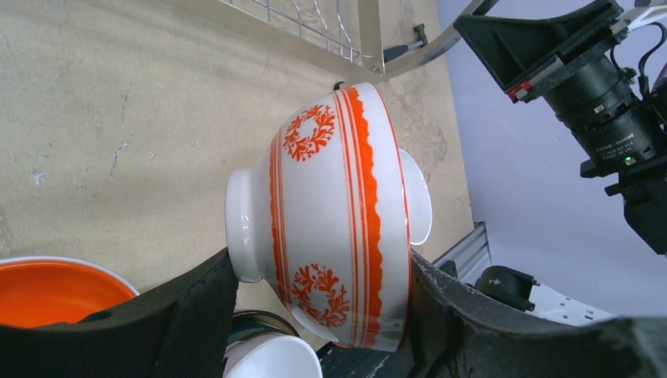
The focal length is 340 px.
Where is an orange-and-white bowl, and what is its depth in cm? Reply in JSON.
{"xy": [322, 231], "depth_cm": 10.0}
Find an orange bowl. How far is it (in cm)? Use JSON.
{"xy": [57, 289], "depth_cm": 17.0}
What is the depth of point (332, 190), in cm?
10.1
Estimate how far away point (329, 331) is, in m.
0.11
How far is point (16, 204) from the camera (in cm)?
20.2
